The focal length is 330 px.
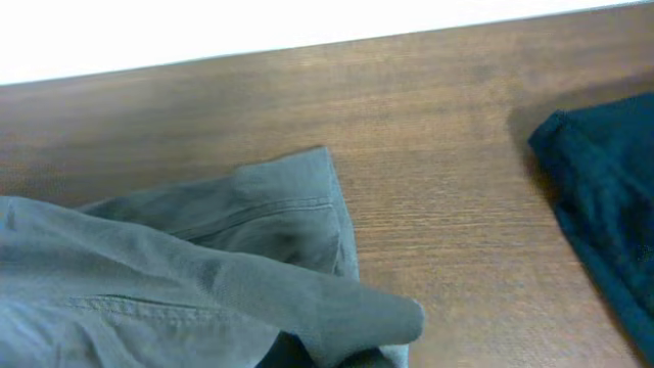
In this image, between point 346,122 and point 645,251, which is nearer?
point 645,251

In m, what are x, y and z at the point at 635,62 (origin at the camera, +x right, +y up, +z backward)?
(0.283, 0.109, -0.299)

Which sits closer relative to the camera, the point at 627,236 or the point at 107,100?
the point at 627,236

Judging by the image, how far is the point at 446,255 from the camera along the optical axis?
256 mm

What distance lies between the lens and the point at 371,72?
343mm

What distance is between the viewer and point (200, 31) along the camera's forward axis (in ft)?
1.170

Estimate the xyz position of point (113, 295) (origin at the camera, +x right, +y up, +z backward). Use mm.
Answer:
(-174, -94, -273)

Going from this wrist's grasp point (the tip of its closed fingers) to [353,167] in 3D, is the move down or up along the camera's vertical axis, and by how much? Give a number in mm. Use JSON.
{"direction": "up", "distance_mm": 49}

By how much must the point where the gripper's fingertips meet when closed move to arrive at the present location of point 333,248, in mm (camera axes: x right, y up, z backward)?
(8, -19, -177)

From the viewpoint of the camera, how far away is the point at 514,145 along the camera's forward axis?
28.5 cm

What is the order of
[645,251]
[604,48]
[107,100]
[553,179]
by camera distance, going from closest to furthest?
1. [645,251]
2. [553,179]
3. [604,48]
4. [107,100]

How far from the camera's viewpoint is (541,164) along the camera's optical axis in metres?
0.273

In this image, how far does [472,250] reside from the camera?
0.254 m

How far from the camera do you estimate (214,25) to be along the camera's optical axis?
0.350 meters

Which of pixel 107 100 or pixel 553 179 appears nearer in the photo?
pixel 553 179

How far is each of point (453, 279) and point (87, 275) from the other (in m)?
0.296

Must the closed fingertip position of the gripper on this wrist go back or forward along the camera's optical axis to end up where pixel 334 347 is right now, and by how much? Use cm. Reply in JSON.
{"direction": "back", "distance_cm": 3.2}

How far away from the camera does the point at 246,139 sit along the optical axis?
33.3 cm

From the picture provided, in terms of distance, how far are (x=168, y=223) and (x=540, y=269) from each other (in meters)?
0.309

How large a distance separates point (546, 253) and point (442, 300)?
85 millimetres

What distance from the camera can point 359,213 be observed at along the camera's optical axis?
28.1 cm

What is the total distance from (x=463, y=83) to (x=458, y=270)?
18.0 cm

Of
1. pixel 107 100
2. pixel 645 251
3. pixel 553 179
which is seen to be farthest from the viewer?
pixel 107 100

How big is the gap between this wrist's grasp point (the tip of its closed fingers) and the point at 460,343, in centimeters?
18.2

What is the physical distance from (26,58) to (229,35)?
25.6 centimetres

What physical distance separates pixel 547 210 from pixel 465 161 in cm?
7.2

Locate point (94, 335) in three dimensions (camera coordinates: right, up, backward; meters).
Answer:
(-0.188, -0.125, -0.269)
